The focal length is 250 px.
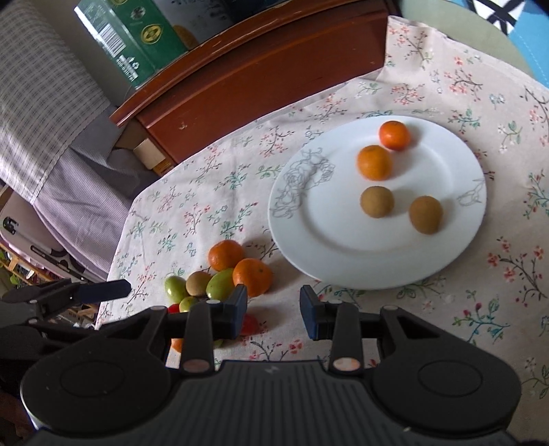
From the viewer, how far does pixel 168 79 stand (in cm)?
29.9

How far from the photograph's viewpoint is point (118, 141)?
55.0 centimetres

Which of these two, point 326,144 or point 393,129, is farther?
point 326,144

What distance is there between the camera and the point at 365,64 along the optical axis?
0.305 meters

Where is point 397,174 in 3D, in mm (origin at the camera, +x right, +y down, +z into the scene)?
(117, -52, 213)

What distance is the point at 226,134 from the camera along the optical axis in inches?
15.82

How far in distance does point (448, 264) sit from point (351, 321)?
0.402ft

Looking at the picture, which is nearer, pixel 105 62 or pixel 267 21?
pixel 267 21

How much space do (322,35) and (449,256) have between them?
0.321 meters

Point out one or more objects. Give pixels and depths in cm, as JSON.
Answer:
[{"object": "white plate", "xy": [343, 254], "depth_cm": 19.2}]

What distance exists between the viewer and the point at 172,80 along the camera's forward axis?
0.302m

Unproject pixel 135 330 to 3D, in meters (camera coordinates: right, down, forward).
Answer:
(-0.046, 0.034, 0.074)

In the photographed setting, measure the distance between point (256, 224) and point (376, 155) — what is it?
139 millimetres

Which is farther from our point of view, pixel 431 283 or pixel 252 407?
pixel 431 283

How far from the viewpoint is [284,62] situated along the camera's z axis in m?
0.308

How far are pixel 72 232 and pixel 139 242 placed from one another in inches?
14.60

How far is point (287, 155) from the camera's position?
313 mm

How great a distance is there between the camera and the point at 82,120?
0.460m
